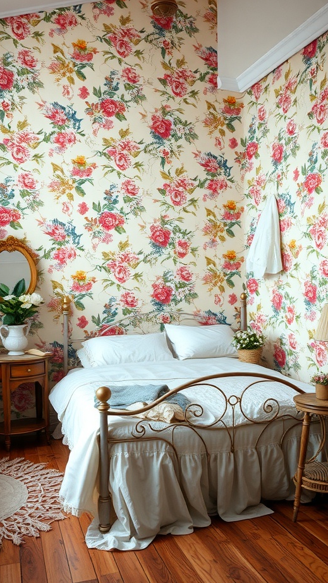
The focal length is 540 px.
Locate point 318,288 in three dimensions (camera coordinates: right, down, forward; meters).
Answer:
(1.05, -0.02, 3.65)

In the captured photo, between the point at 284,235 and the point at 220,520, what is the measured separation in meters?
2.19

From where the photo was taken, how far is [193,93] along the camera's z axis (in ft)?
15.3

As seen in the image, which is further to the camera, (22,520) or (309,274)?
(309,274)

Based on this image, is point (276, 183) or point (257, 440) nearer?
point (257, 440)

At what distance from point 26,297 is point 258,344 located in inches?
70.9

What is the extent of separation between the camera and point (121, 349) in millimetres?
4143

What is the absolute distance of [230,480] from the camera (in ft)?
8.99

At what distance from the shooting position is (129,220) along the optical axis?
451cm

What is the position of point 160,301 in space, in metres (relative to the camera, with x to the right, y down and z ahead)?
(-0.03, 0.09, 4.62)

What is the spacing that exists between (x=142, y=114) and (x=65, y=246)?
1.29 m

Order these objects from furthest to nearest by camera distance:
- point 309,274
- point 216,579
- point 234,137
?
point 234,137 > point 309,274 > point 216,579

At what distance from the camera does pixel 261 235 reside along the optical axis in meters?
4.23

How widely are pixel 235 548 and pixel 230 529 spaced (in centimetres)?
19

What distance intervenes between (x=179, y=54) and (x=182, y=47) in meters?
0.07

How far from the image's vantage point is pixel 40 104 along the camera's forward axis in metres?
4.28

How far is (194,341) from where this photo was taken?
4.32m

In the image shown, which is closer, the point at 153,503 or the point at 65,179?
the point at 153,503

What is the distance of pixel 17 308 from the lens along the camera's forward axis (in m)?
3.98

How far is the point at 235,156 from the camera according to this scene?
15.7 ft

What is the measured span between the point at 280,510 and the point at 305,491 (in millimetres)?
201

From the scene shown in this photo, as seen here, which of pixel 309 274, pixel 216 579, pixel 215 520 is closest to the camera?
pixel 216 579

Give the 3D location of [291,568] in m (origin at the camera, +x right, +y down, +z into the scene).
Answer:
(0.55, 1.18, 2.27)
